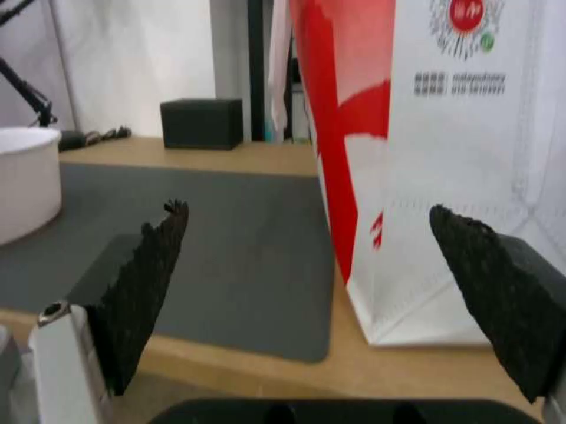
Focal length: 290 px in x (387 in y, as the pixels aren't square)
Estimate the camera's range to the bag @ (436, 158). Answer: 19.6 centimetres.
Estimate the camera's range to point (226, 333). Answer: 24.7 centimetres.
Estimate the camera's range to point (239, 245). Answer: 36.3 centimetres.
Estimate the camera's range to point (44, 84). Answer: 95.5 centimetres.
